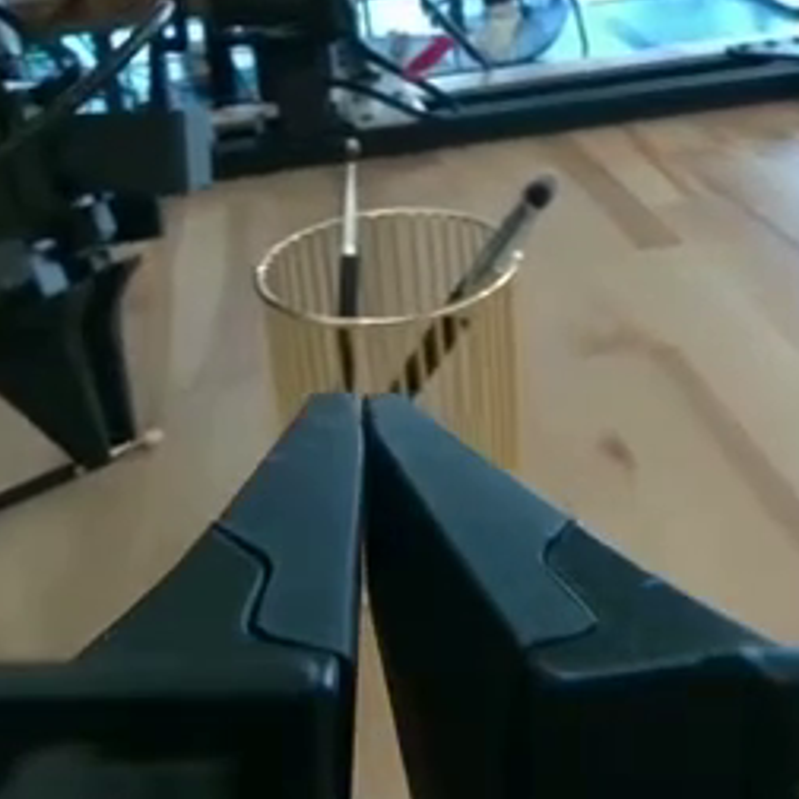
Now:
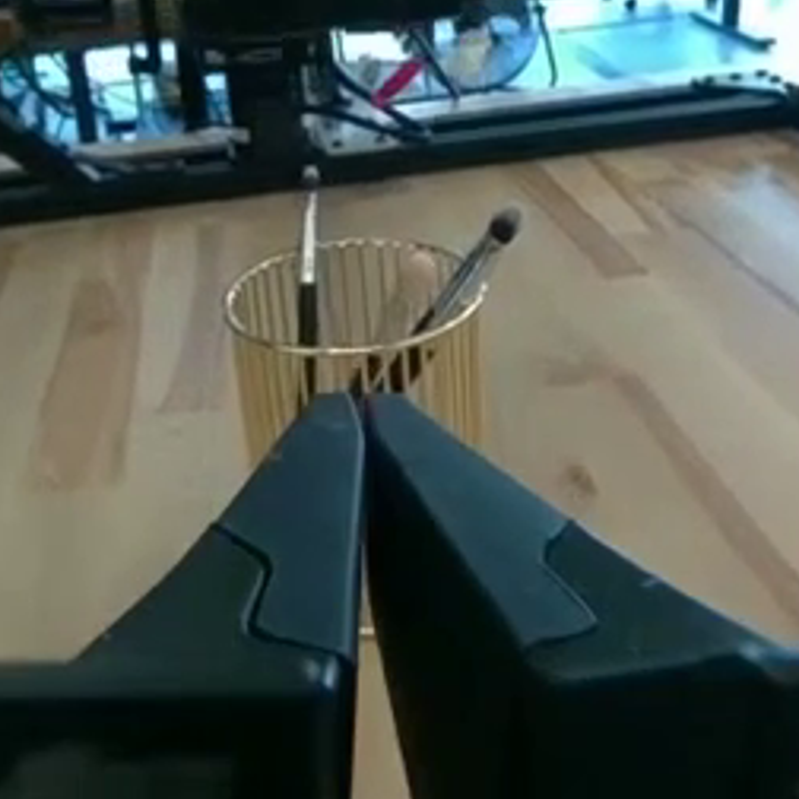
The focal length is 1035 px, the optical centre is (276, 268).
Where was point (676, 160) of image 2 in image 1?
[711, 128]
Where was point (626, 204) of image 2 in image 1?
[659, 174]
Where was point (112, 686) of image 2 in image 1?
on the gripper
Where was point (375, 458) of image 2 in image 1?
on the gripper
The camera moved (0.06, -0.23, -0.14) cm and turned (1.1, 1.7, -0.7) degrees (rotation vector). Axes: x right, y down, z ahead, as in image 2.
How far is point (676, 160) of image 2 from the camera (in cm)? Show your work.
Same point in image 1: (711, 128)
Lens distortion: small
With the camera's turn undone = (711, 128) rotated by (-1.1, -1.7, 0.7) degrees = (676, 155)
Shift in y = 155 - 160 = -5 px, too small to triangulate
Depth by eye ≈ 68.2 cm
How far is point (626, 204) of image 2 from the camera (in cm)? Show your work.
Same point in image 1: (659, 174)
Lens distortion: small
With the camera's turn undone = (659, 174) rotated by (-1.1, -1.7, 0.7) degrees = (625, 199)
Shift in y = 199 - 204 = -5 px, too small to triangulate
Depth by eye ≈ 62.0 cm
